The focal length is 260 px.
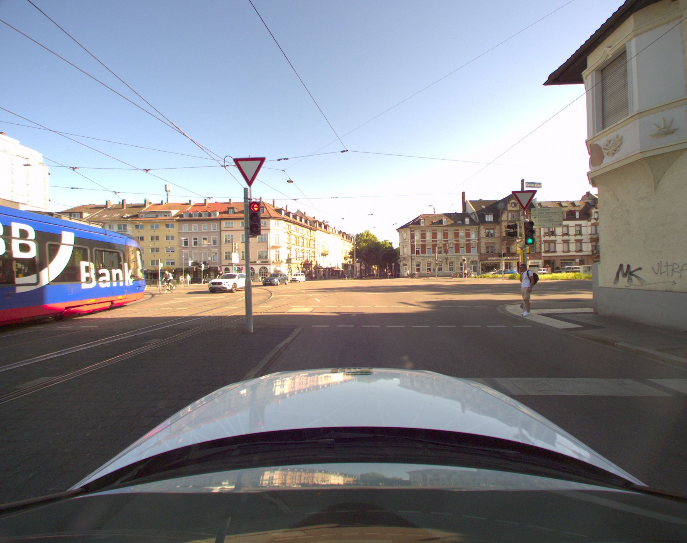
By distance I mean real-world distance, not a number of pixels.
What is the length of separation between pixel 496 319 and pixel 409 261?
50677mm

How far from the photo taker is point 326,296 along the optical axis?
14804mm

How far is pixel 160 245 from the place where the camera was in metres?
58.5

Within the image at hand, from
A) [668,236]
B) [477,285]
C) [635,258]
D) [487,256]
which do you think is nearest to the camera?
[668,236]

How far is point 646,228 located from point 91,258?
17064 millimetres

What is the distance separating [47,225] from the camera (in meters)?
7.65

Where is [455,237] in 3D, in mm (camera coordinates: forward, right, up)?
(57468, 23913, 7081)

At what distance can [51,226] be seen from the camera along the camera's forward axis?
25.7ft

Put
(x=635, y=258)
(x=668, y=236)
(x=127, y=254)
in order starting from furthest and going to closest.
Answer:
(x=127, y=254) → (x=635, y=258) → (x=668, y=236)

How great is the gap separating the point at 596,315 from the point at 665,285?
182cm

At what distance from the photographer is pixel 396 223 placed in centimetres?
2261

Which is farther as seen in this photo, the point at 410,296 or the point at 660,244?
the point at 410,296

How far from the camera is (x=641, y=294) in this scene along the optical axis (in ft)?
21.1

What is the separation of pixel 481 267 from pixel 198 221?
211 feet

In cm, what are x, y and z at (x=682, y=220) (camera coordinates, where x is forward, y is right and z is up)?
(564, 735, 108)

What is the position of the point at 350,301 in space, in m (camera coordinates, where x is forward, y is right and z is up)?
(12.34, 0.11, -1.51)

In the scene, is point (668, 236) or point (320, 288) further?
point (320, 288)

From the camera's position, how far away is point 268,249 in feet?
189

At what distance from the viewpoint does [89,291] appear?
908cm

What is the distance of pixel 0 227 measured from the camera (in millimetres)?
6453

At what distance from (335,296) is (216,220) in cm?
5359

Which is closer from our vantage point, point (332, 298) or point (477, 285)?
point (332, 298)

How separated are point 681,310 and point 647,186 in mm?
2938
